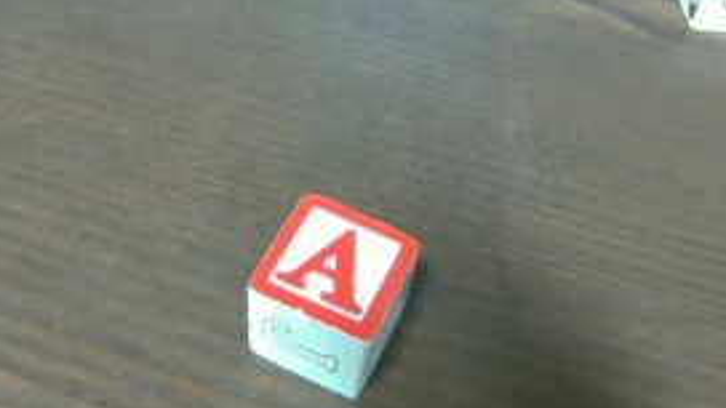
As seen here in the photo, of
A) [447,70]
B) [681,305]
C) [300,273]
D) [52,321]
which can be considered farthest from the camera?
[447,70]

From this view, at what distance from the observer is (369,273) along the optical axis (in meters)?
0.190

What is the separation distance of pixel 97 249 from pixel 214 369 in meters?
0.046

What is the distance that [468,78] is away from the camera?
0.888ft

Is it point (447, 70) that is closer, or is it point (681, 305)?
point (681, 305)

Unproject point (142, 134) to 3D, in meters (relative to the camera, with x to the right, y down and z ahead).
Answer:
(-0.061, -0.019, 0.245)

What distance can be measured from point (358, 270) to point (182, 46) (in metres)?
0.112

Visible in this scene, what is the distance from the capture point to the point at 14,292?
21.2cm

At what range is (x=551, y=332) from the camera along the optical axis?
221 millimetres

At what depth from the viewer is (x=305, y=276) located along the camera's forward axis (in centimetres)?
18.8

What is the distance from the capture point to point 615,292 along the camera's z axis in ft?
0.756

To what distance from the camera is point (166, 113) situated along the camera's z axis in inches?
9.85

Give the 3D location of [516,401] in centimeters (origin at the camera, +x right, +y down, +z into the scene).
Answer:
(3.7, 4.8, 20.8)

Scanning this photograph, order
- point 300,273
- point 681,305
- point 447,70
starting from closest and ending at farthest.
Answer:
point 300,273
point 681,305
point 447,70

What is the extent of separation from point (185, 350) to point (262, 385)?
0.021m

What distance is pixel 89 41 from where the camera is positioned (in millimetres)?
264

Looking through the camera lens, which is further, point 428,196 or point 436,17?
point 436,17

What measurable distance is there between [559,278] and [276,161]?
0.276 ft

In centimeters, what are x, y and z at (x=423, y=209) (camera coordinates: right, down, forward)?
(1.7, 0.2, 23.9)

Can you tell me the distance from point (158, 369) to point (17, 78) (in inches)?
4.05

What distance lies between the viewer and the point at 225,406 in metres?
0.200

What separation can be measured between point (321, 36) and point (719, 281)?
0.455ft

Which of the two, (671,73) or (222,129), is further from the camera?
(671,73)
